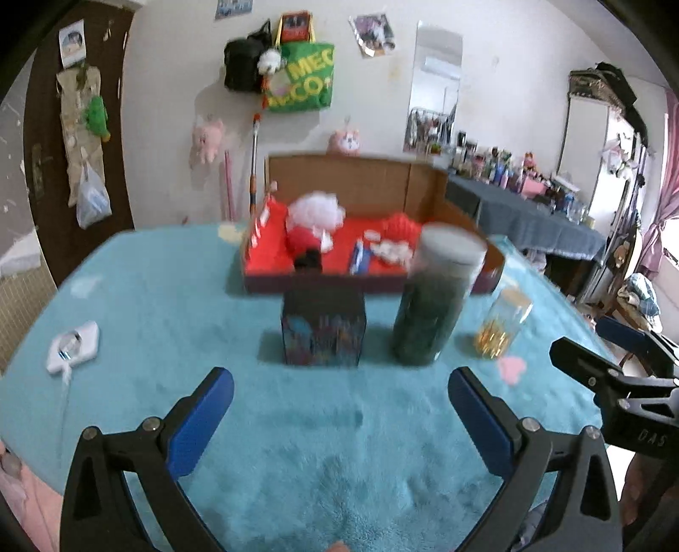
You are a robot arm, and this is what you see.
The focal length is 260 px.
Input: width of the small dark box at (321, 321)?
Output: 6.8 centimeters
Input: What's the distance from my viewpoint to the small dark box at (321, 321)?
Output: 20.3 centimeters
